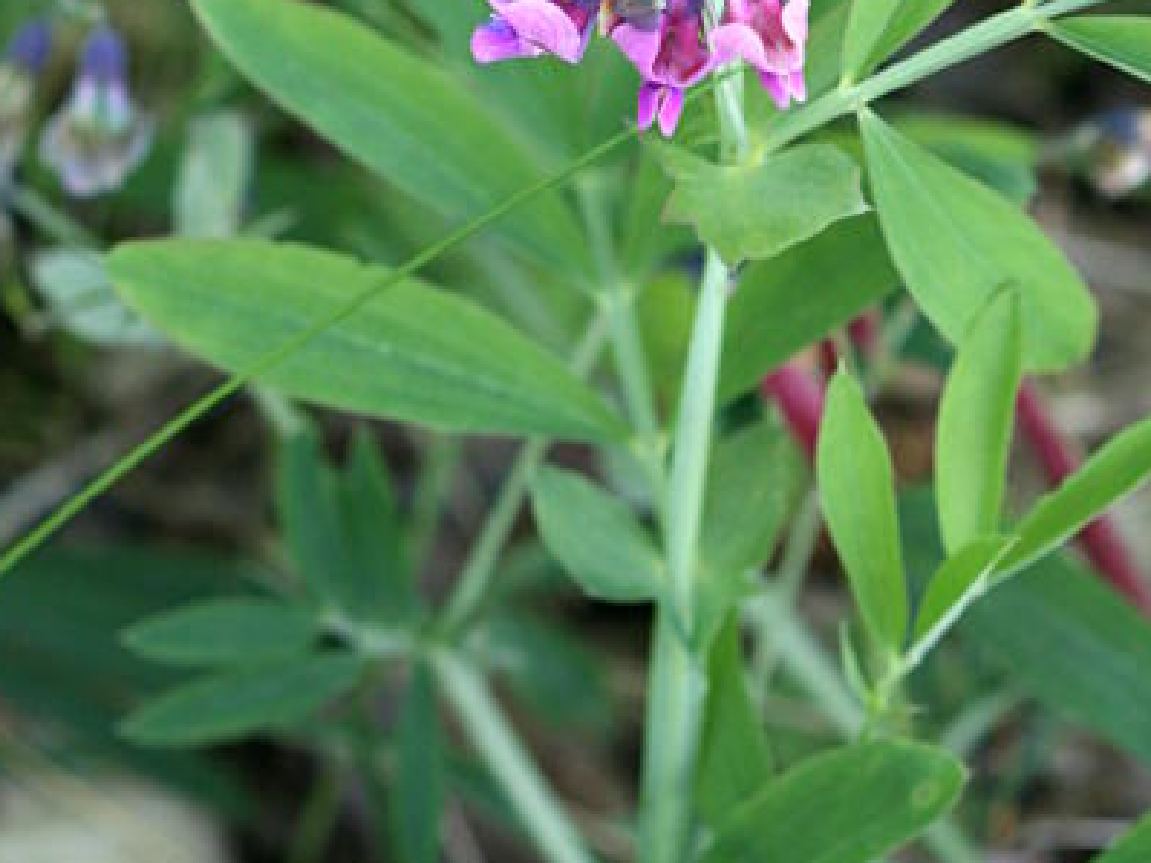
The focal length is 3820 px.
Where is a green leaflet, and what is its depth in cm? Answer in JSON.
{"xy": [364, 344], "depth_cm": 39.2}
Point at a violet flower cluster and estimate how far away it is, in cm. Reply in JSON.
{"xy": [650, 15], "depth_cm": 33.5}
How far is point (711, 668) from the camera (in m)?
0.39
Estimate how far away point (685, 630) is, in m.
0.39
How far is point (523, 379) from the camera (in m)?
0.39
